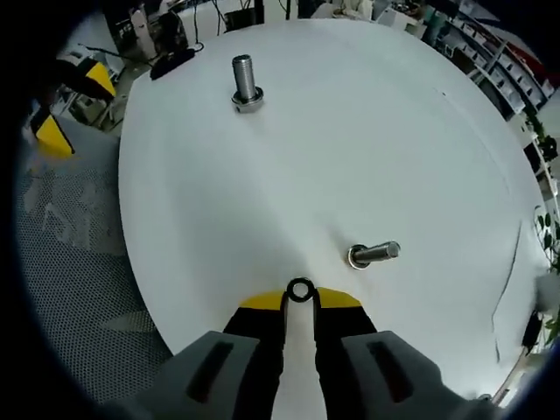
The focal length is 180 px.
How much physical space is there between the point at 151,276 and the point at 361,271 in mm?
193

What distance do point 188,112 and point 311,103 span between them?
0.531 feet

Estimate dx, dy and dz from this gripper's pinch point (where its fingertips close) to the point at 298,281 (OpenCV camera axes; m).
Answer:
(-0.006, -0.001, 0.003)

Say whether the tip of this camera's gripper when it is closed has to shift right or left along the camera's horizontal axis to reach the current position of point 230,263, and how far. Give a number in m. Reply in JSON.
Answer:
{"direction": "left", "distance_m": 0.061}

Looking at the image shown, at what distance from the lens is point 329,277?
13.8 centimetres

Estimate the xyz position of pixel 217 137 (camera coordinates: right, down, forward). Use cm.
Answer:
(-8.1, -7.7, 18.0)

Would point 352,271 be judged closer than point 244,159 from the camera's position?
Yes

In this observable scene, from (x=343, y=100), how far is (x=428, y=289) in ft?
0.79

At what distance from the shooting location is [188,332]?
0.12 metres

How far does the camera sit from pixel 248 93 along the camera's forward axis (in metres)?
0.17

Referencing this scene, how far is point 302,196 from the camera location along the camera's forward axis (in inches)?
6.27

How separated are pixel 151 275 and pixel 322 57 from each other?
0.40 meters

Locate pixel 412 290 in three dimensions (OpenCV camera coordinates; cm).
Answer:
(11.2, 7.7, 13.3)

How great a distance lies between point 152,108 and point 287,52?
0.840 feet

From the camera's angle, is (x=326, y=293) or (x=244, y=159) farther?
(x=244, y=159)

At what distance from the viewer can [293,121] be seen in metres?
0.19

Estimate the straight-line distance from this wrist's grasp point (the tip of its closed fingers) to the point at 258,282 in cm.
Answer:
3.8

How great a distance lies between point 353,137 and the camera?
0.18 m

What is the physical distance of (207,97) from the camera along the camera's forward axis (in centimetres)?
20.5

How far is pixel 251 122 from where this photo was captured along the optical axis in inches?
7.34

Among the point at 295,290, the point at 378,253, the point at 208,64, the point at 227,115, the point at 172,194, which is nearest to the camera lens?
the point at 378,253

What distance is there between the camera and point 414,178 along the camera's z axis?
0.17 m

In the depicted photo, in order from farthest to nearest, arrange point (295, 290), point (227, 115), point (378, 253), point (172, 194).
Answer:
point (227, 115)
point (172, 194)
point (295, 290)
point (378, 253)

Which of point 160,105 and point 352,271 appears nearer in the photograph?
point 352,271

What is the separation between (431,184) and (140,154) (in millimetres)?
365

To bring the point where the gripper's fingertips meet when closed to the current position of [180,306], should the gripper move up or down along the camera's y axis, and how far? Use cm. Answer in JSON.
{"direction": "down", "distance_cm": 3.1}

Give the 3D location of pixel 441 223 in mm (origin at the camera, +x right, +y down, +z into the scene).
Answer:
(164, 16, 154)
